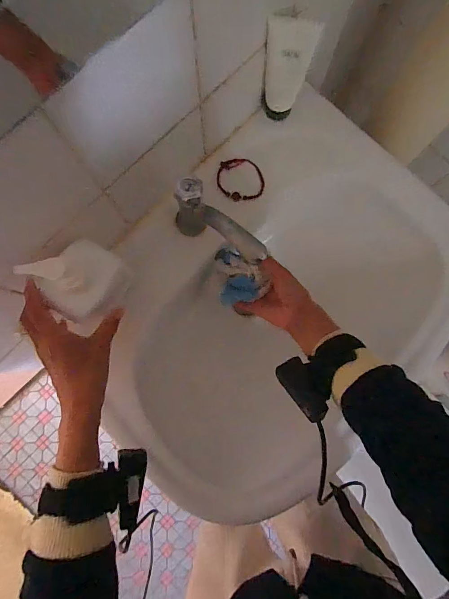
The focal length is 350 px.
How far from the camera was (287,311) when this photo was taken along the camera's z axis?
0.452m

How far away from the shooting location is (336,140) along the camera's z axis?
1.659ft

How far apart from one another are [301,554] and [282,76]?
1.971 ft

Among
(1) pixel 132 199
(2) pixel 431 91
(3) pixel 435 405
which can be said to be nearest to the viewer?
(3) pixel 435 405

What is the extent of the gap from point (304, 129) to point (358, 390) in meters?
0.381

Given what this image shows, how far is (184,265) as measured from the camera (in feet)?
1.704

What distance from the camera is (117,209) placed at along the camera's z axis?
1.534 ft

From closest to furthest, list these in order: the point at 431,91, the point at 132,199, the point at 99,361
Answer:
the point at 99,361
the point at 132,199
the point at 431,91

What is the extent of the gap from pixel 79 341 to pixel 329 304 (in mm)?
339

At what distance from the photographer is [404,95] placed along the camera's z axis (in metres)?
0.661

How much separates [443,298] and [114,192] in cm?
46.8

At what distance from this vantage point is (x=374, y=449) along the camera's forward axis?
33.8 centimetres

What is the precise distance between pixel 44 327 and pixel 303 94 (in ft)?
1.518

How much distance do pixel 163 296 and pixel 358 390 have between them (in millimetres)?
292

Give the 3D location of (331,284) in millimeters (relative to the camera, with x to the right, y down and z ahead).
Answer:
(157, -22, 515)

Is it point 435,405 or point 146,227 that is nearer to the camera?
point 435,405

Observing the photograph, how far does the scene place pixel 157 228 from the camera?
1.652 ft

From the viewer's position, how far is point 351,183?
50.5 cm

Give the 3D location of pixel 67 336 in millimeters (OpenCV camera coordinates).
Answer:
(-158, 38, 354)

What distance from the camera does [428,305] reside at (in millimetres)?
489

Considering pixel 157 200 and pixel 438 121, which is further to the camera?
pixel 438 121

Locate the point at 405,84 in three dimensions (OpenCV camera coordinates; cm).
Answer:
(33.5, -39.7, 65.0)

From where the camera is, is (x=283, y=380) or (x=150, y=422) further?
(x=150, y=422)
